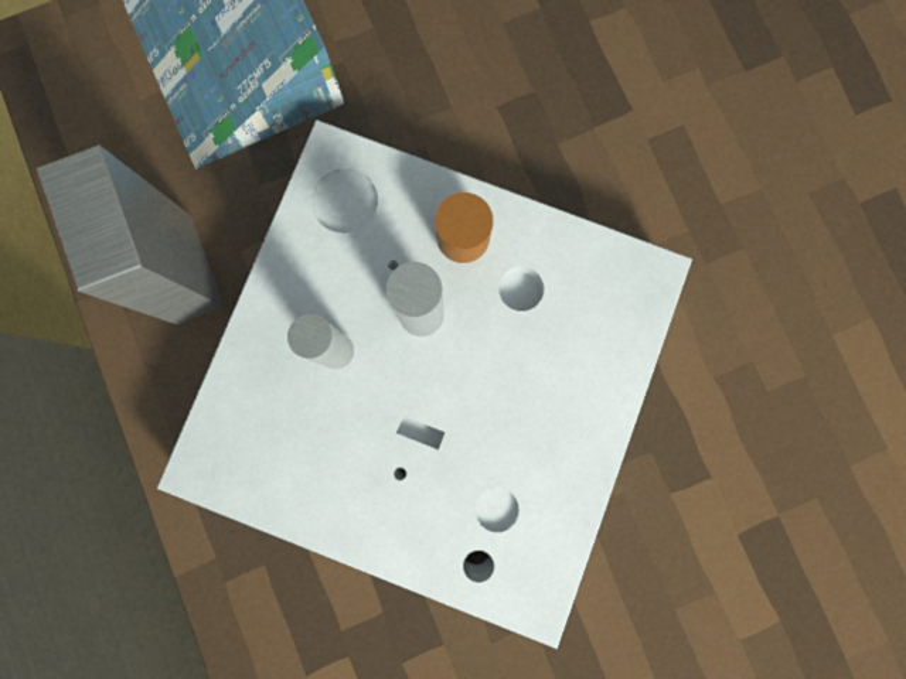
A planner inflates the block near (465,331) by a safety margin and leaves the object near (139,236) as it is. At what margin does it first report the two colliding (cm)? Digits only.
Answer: 2.0
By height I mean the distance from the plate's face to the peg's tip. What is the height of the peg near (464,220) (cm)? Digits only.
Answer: 2.8
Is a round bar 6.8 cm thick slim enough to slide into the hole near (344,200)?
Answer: no
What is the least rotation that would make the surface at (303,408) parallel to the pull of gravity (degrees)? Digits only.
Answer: 90
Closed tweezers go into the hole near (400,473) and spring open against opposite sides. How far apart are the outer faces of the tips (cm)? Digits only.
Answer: 0.7
